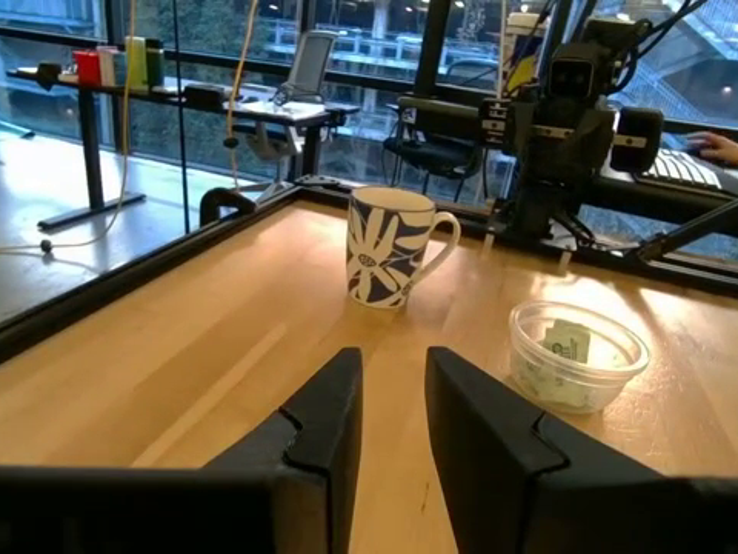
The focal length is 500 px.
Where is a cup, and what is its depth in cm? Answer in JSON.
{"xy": [394, 216], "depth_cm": 46.4}
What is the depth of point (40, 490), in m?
0.035
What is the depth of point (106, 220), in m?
2.812
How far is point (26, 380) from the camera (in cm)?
35.8
